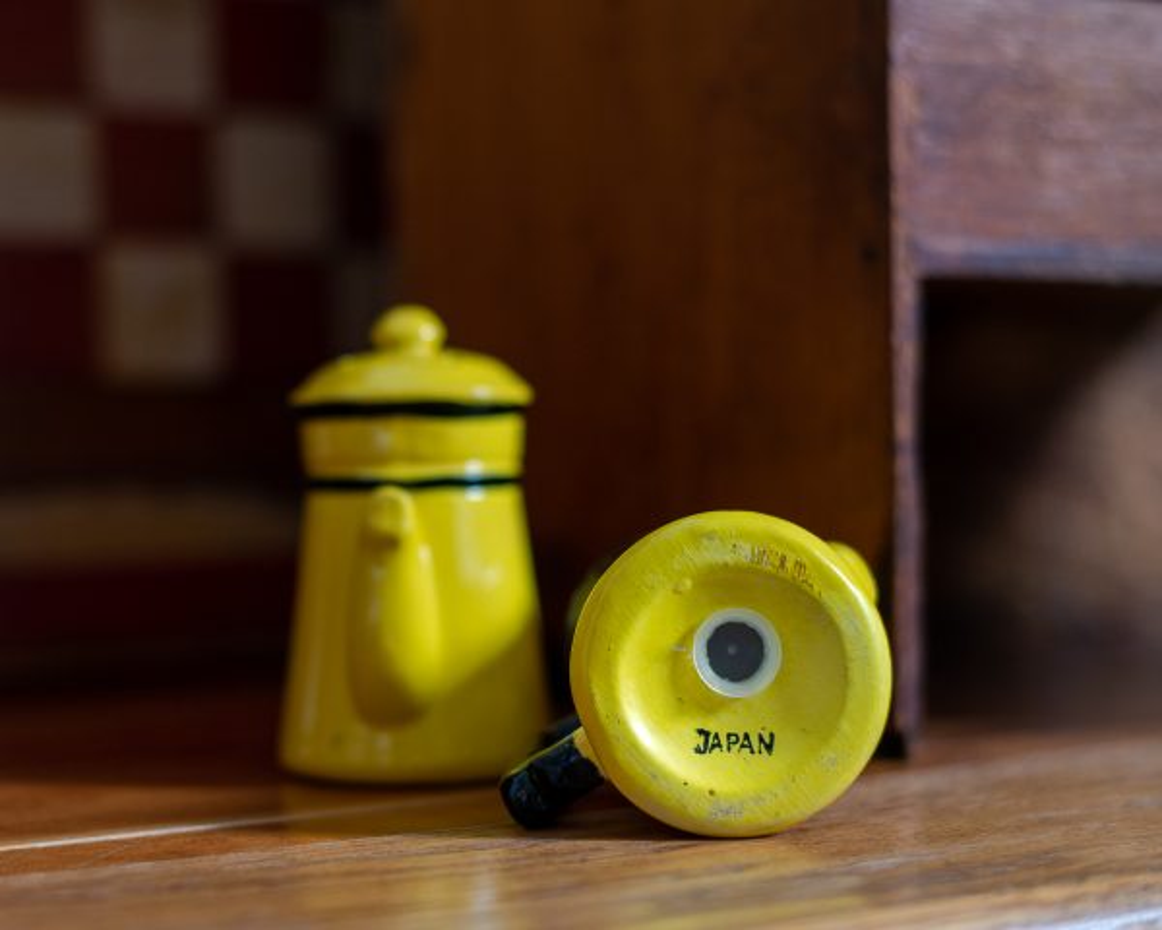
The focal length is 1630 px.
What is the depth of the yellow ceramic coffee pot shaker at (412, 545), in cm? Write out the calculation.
Edges: (415, 305), (412, 785)
Real size ≈ 8.4 cm
Apparent size = √((415 - 412)² + (785 - 305)²) = 480 px
Distance from the camera = focal length × real size / apparent size = 1630 × 8.4 / 480 = 28.5 cm
